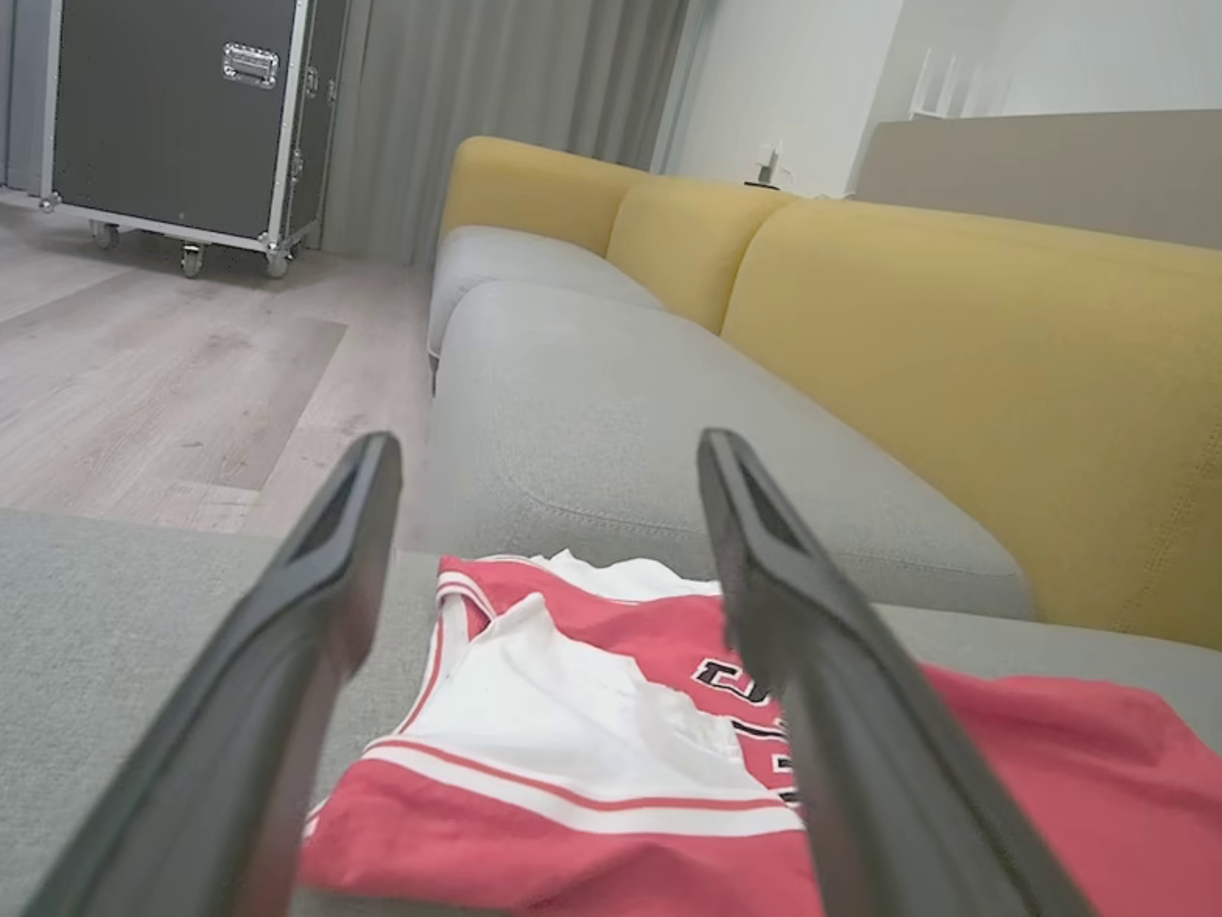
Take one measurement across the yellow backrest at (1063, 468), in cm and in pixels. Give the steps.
Actual size ≈ 41.2 cm
Opposite edges: (1035, 593), (1116, 237)
Size in the image = sqrt((1116 - 1035)^2 + (593 - 237)^2) = 365 px
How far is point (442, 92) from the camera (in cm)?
340.8
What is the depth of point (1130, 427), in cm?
72.8
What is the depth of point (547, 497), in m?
0.664
